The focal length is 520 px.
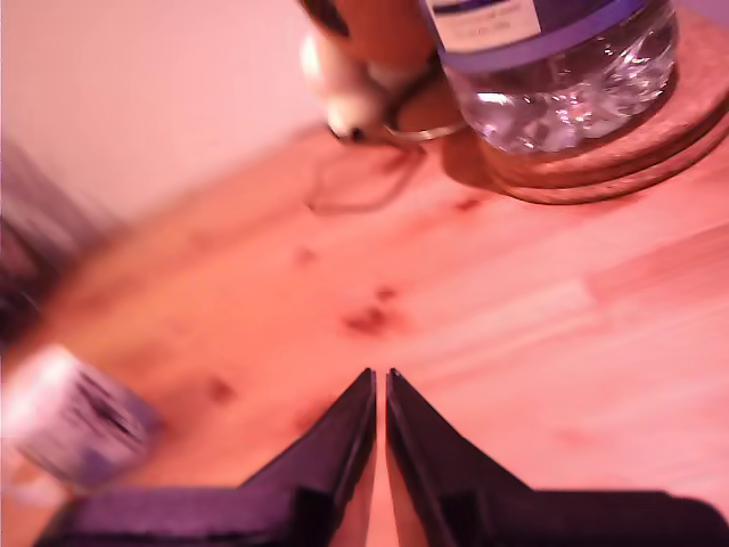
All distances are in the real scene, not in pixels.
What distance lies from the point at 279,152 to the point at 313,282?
1.009 ft

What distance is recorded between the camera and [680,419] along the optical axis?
0.763ft

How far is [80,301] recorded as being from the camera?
2.132 feet

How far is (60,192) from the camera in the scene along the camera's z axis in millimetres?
801

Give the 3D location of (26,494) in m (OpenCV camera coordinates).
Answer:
(-0.280, 0.180, 0.420)

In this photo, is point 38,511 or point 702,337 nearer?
point 702,337

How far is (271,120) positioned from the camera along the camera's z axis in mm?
739

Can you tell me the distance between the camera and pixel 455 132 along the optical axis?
50.9 centimetres

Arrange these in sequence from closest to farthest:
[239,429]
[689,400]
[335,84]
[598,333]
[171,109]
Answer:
[689,400]
[598,333]
[239,429]
[335,84]
[171,109]

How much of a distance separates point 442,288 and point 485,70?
151mm

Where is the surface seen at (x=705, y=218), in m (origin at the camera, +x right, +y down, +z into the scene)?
(0.193, -0.031, 0.302)

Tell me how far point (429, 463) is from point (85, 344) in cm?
57.1

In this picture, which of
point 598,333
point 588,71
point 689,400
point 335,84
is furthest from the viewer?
point 335,84

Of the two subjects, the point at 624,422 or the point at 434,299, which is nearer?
the point at 624,422

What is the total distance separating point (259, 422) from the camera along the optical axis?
14.06 inches

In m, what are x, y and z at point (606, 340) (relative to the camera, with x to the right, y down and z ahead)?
(0.125, 0.036, 0.277)

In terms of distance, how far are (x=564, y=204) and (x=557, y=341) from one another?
127 mm

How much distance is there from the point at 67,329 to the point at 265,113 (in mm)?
378

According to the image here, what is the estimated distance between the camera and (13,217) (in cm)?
80.4

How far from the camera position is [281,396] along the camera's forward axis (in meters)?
0.365

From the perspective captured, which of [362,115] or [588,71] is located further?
[362,115]

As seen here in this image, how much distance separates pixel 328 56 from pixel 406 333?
376 millimetres

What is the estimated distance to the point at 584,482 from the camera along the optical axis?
23.3 centimetres
